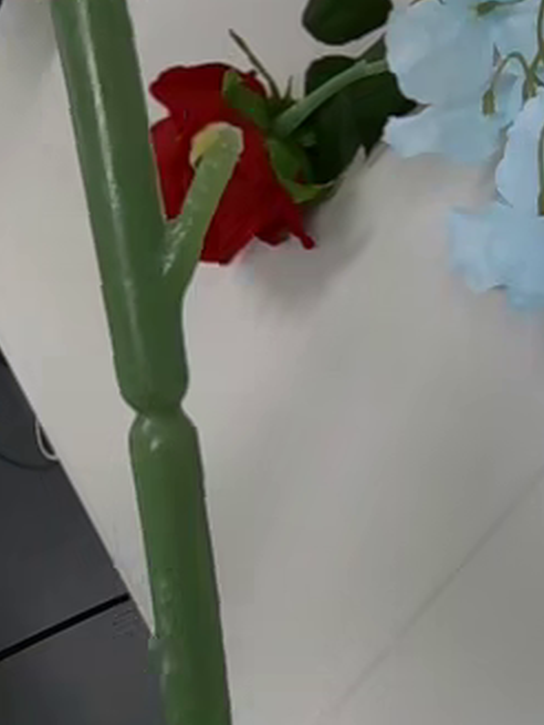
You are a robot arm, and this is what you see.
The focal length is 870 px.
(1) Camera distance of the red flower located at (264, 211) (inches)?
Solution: 14.2 inches from the camera.
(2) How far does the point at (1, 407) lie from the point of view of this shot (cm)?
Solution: The camera is 210.7 centimeters from the point at (1, 407).
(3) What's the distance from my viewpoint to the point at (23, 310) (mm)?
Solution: 576 millimeters or so.
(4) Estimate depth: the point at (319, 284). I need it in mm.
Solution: Somewhere near 381 millimeters.
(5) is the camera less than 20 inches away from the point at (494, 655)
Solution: yes
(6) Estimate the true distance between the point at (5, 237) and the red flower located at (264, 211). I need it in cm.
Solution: My estimate is 30.5 centimeters.
